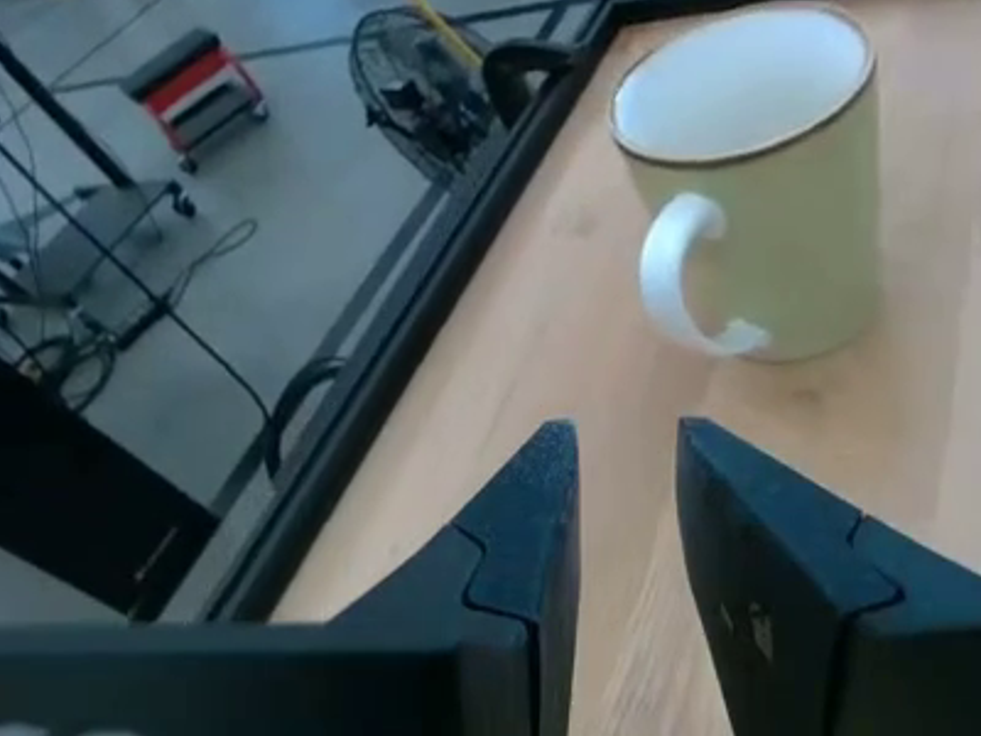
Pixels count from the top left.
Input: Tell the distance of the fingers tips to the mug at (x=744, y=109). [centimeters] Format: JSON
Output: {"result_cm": 18.8}
